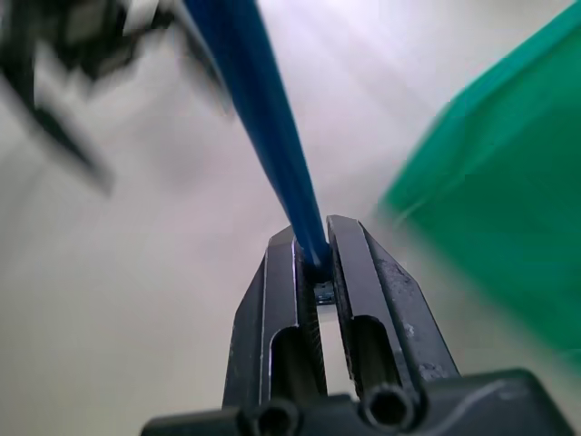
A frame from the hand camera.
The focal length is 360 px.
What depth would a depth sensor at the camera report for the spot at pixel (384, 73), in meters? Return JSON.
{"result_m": 0.295}

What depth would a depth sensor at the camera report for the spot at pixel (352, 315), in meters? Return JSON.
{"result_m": 0.064}

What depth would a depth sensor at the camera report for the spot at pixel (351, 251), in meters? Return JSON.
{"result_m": 0.077}

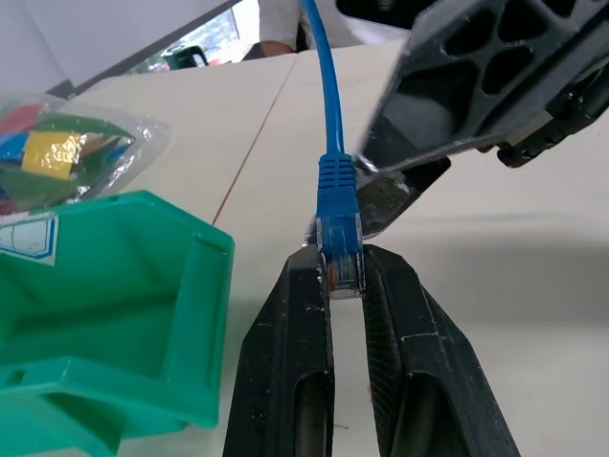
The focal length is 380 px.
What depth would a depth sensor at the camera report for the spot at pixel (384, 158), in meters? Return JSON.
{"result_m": 0.094}

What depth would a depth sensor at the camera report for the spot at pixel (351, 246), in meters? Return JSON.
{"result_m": 0.091}

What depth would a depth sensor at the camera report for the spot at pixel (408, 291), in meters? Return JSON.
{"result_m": 0.072}

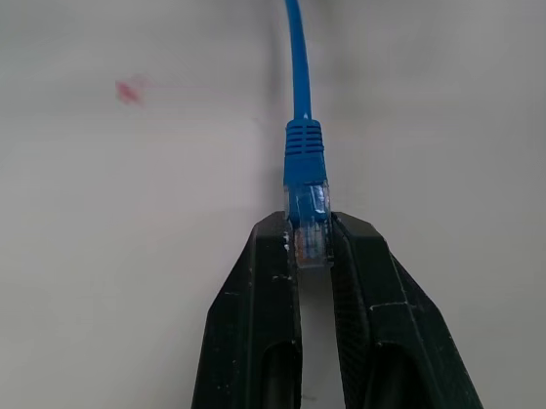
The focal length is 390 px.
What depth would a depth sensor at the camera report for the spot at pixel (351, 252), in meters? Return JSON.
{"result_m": 0.076}

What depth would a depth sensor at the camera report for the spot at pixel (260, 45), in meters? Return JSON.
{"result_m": 0.131}

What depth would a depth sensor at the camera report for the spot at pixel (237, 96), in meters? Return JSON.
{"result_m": 0.124}

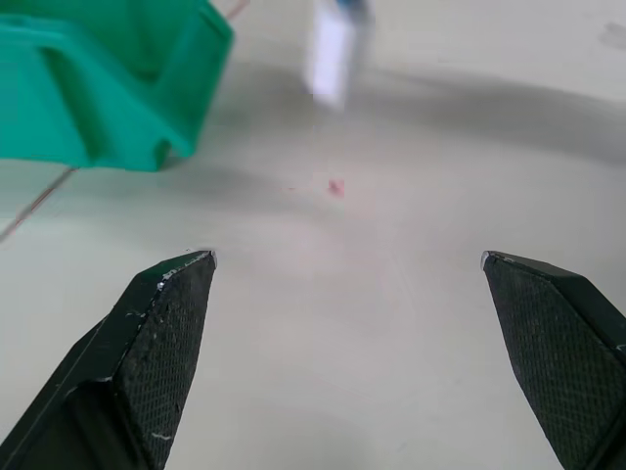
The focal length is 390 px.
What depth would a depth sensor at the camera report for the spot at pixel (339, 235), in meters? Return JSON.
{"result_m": 0.183}

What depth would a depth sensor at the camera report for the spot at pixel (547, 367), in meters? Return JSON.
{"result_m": 0.076}

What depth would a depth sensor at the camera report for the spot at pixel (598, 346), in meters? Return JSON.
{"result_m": 0.063}

